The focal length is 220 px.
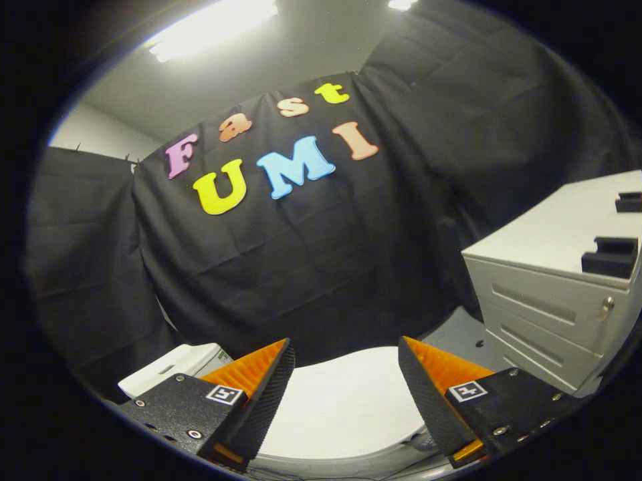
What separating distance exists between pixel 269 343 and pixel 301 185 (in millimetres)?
957

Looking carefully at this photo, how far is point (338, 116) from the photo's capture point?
113.1cm

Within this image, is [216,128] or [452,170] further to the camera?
[216,128]

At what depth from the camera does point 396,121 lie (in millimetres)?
1025

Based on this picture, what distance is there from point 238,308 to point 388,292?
79.5 centimetres

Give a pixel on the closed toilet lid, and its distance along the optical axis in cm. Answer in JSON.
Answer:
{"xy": [342, 408], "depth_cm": 31.0}

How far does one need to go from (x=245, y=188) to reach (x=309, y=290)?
68.8cm

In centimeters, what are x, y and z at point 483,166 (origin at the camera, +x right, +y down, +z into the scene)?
(73.1, -41.0, 74.8)

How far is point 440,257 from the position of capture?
1.113 meters

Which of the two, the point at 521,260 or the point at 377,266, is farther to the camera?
the point at 377,266

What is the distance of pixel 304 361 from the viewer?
1.027m

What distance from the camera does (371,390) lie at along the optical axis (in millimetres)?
335

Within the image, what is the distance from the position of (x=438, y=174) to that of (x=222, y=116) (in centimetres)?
139.7

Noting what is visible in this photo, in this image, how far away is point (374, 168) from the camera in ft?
3.661

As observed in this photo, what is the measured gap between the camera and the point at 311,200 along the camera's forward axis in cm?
108.6

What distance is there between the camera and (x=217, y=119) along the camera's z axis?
1129 mm

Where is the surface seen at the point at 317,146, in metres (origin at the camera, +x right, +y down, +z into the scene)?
(-0.032, -0.593, 1.108)
